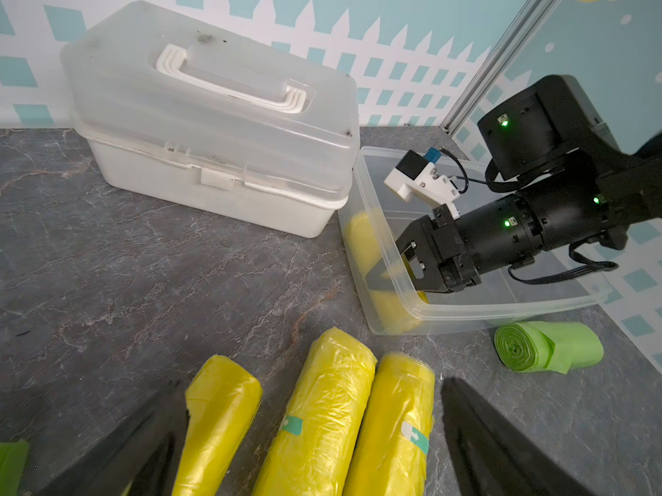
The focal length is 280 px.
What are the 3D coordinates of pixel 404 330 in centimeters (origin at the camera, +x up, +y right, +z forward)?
(-7.4, 7.0, 27.4)

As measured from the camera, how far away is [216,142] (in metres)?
0.240

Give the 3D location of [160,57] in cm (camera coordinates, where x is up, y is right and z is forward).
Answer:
(15.6, -15.0, 22.8)

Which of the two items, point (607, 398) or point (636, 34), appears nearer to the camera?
point (607, 398)

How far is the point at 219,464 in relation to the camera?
171mm

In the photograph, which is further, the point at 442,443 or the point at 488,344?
the point at 488,344

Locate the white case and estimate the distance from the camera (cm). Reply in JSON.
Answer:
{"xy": [210, 129], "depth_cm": 23.2}

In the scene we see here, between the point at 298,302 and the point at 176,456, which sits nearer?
the point at 176,456

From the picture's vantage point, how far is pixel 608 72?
0.496 metres

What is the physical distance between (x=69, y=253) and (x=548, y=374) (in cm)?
54.7

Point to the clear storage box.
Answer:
[469, 306]

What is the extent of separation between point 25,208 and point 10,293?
84 mm

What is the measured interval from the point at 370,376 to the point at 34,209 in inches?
13.51

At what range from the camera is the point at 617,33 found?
48.0 cm

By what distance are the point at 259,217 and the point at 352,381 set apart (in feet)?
0.615

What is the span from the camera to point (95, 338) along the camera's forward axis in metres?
0.213

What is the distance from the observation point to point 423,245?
0.275m

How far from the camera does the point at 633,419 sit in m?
0.386

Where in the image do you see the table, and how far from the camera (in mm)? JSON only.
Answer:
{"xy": [82, 280], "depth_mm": 230}

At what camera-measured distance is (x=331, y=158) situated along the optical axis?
25.5 centimetres
